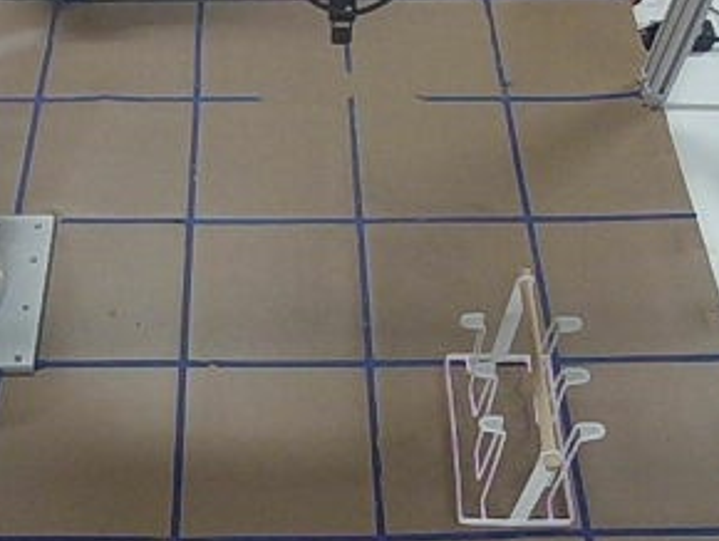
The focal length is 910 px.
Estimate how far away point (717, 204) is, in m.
1.408
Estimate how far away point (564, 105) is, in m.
1.404
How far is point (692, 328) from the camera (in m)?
1.198
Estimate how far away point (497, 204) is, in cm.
130.8
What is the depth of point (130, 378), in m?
1.175
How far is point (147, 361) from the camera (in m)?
1.183
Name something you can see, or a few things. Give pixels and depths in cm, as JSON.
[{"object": "white wire cup rack", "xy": [514, 450], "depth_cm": 111.5}]
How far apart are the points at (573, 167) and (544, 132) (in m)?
0.078
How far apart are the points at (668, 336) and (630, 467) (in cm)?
20.6
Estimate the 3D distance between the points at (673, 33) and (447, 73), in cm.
32.6
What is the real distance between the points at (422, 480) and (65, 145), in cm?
73.8
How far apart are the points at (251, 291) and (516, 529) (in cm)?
46.7
